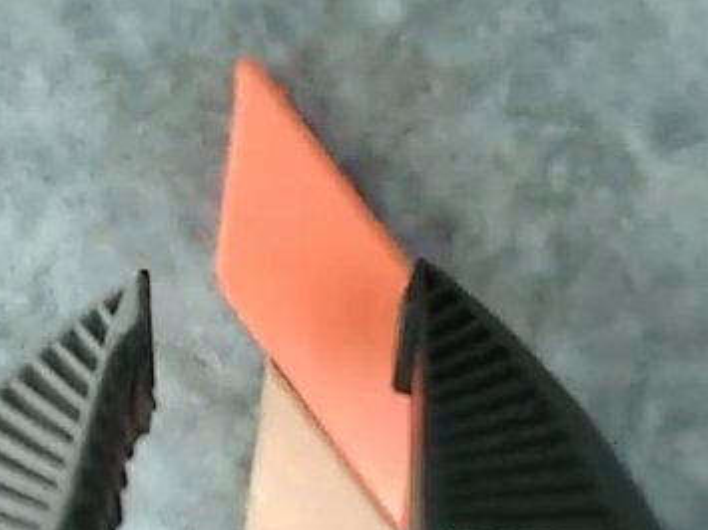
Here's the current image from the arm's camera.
(1) is the orange parallelogram at [308, 267] further away than 10 cm from cam
(yes/no)
Solution: yes
(2) is pixel [655, 182] further away than 9.7 cm from cam
(yes/no)
Solution: yes
(3) is pixel [124, 148] further away than 30 cm from cam
(yes/no)
Solution: no
(4) is pixel [306, 194] further away than 24 cm from cam
(yes/no)
Solution: no
(5) is pixel [457, 244] further away than 34 cm from cam
(yes/no)
Solution: no
